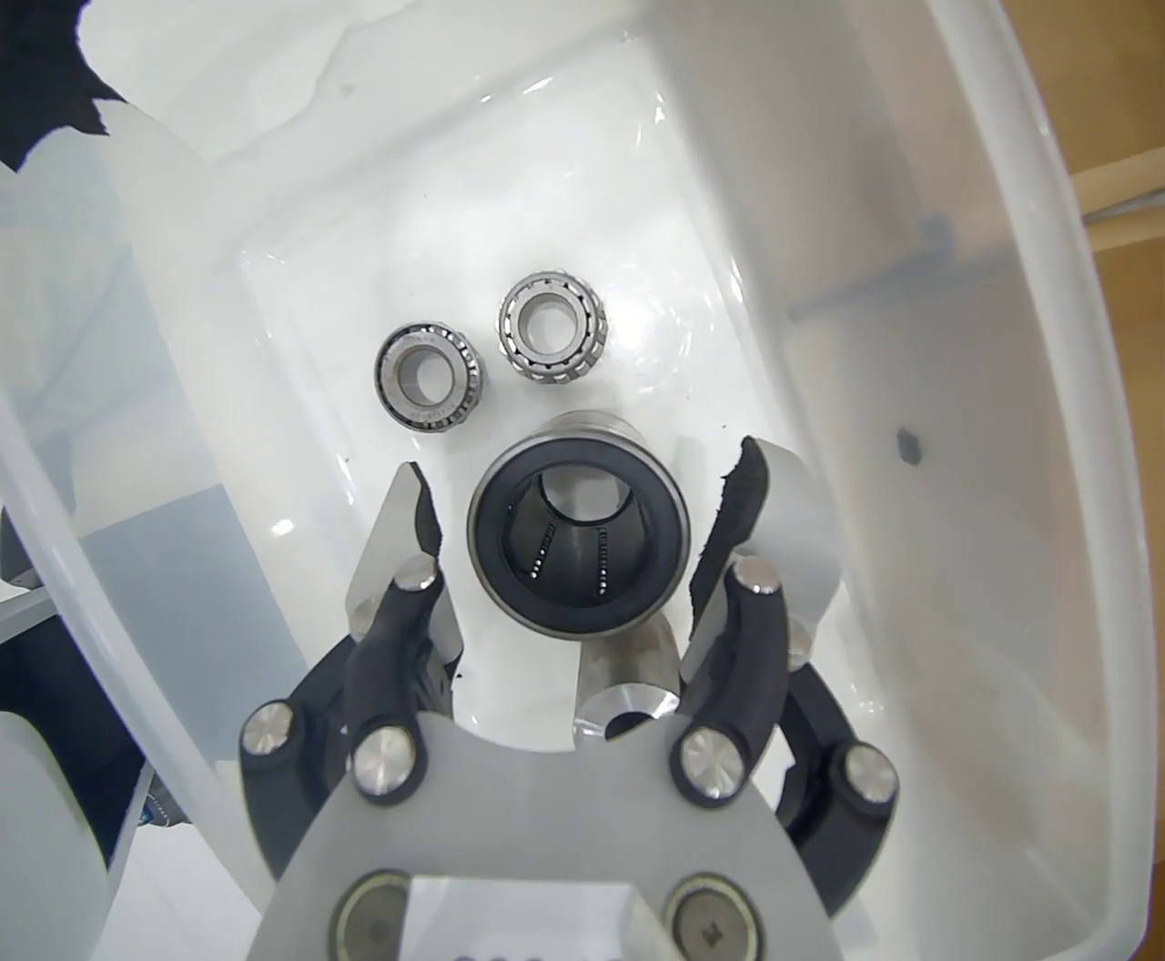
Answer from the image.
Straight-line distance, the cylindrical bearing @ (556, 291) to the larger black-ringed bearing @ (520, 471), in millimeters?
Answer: ~69mm
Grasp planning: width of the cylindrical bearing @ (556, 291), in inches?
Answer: About 1.4in across.
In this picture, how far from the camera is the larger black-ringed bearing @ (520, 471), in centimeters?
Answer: Roughly 10.1cm.
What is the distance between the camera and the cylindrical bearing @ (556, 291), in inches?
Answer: 5.5in from the camera.
